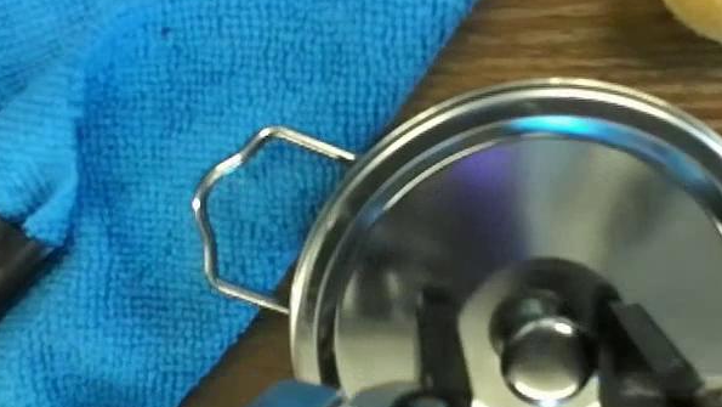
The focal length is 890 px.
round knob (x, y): [546, 362]
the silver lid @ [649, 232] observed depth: 17 cm
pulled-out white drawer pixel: not in frame
